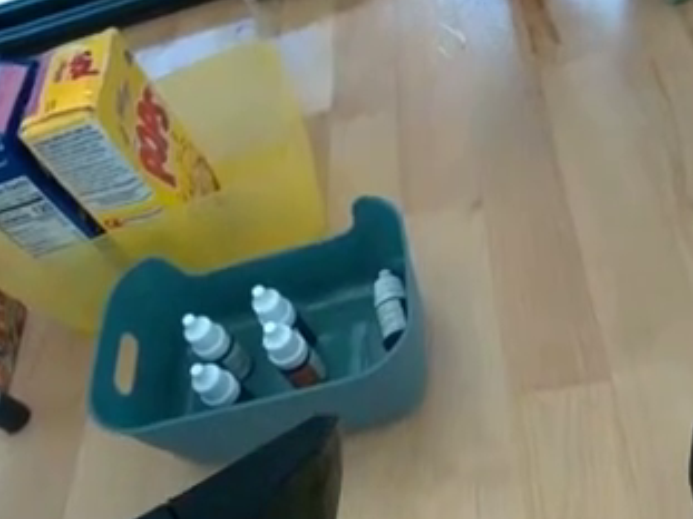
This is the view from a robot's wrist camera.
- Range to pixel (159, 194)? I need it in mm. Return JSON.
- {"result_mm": 398}
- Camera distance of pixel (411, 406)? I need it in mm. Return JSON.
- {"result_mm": 335}
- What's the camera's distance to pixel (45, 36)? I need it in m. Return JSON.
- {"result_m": 0.704}
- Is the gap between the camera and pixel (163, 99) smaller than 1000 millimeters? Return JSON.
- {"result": true}
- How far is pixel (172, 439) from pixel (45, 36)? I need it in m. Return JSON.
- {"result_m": 0.504}
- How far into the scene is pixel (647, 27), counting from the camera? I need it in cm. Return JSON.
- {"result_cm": 45.0}
